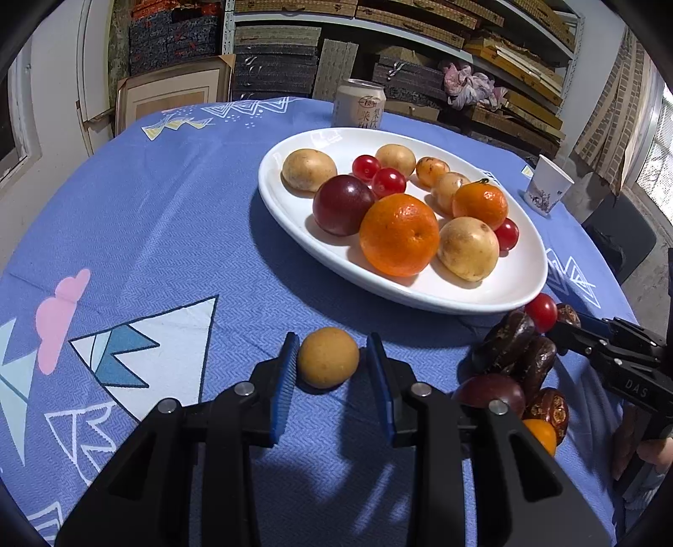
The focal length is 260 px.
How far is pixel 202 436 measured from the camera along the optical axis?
0.062 meters

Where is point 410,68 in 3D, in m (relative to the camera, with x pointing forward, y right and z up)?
(0.890, 0.373, 0.990)

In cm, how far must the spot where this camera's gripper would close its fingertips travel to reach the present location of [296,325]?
2.2

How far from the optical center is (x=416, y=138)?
0.374 meters

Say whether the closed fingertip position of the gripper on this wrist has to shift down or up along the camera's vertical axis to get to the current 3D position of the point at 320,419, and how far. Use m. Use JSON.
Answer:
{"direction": "down", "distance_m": 0.031}

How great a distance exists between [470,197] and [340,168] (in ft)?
0.428

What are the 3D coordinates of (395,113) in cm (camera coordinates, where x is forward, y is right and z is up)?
(106.0, 30.9, 80.4)

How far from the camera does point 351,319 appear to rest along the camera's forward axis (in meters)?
0.143

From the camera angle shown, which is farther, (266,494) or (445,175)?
(445,175)

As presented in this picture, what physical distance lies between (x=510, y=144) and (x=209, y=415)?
162.3 centimetres

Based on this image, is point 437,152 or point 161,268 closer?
point 161,268

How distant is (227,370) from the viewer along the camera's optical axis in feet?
0.376

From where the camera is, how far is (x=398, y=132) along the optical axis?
0.373m

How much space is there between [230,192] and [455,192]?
0.195 meters

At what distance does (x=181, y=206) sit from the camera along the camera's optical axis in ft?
0.607

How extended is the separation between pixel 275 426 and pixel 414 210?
11.8 cm

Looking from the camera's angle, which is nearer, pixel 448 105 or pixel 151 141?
pixel 151 141

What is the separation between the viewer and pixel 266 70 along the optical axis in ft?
2.914

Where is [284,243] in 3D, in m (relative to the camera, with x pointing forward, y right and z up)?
(0.174, -0.033, 0.023)

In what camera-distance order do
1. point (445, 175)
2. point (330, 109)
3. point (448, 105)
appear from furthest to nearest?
point (448, 105) → point (330, 109) → point (445, 175)

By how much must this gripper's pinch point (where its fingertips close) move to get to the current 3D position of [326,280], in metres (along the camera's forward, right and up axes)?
(0.029, -0.003, 0.033)

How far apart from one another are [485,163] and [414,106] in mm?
909

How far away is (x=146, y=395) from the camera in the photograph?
9.5 cm

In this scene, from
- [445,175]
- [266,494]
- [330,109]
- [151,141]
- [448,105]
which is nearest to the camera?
[266,494]

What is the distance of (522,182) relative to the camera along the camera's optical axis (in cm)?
37.7

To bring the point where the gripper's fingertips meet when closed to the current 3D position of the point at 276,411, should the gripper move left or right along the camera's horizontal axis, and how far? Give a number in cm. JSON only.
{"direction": "left", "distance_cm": 1.8}

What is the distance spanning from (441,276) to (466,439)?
11.8 cm
